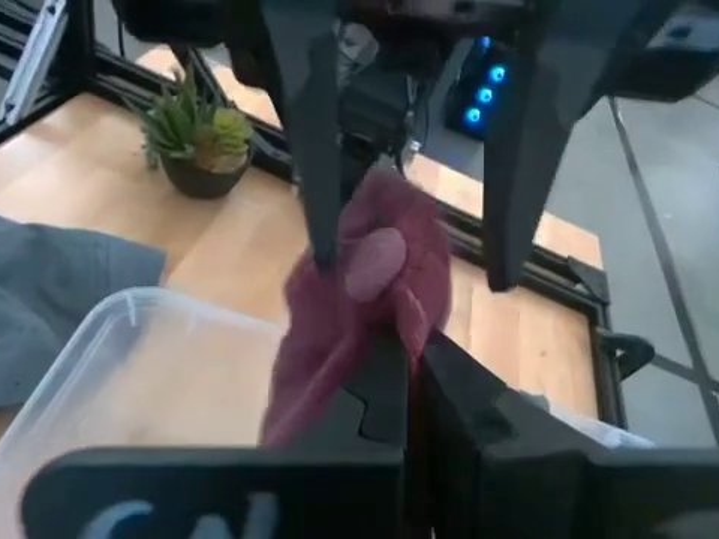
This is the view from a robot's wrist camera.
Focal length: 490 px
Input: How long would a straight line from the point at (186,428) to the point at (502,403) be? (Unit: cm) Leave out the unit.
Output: 36
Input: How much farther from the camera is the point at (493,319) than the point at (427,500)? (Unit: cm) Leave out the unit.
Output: 50
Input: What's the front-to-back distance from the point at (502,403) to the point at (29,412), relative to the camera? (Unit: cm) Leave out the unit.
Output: 15
